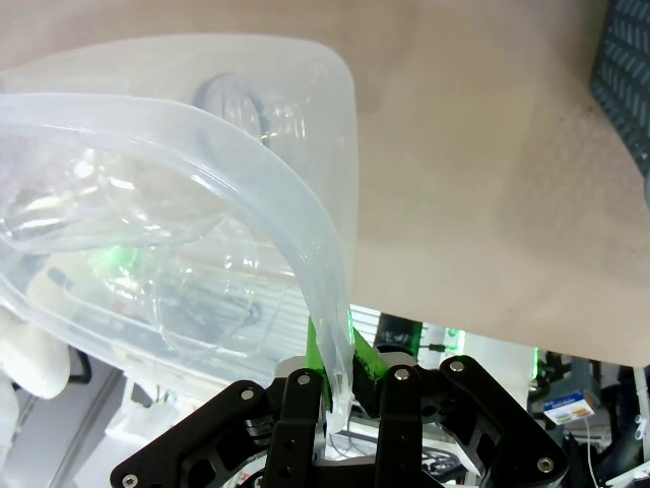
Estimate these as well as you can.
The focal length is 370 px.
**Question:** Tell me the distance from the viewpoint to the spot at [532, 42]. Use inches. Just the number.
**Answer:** 7.5

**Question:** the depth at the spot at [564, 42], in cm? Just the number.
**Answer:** 18.1

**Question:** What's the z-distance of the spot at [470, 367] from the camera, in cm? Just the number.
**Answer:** 11.2

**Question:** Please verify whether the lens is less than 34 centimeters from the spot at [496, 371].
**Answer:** no

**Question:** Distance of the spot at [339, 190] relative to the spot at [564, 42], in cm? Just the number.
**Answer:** 21.5

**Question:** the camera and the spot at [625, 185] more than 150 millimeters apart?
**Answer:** yes

